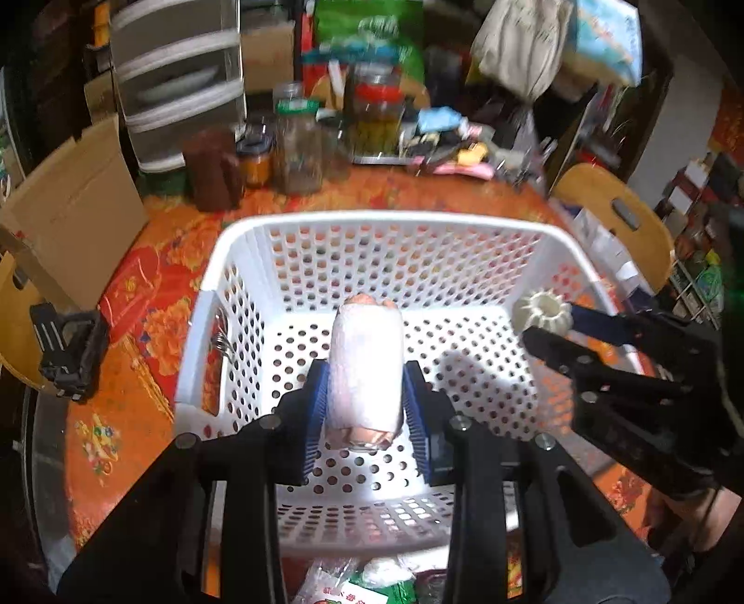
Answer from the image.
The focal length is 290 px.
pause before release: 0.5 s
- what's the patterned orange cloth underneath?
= the patterned orange cloth is under the white basket, along with jars and a cardboard box.
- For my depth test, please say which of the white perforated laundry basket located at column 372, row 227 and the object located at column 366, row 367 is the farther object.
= white perforated laundry basket
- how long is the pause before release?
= 0.5 s
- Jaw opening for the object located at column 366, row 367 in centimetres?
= 3.0
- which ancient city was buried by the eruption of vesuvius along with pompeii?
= herculaneum
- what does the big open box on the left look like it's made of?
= it looks like it's made of brown cardboard.
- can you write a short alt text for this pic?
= a black gripper holds a pale rolled-up item over a white basket on a cluttered table.
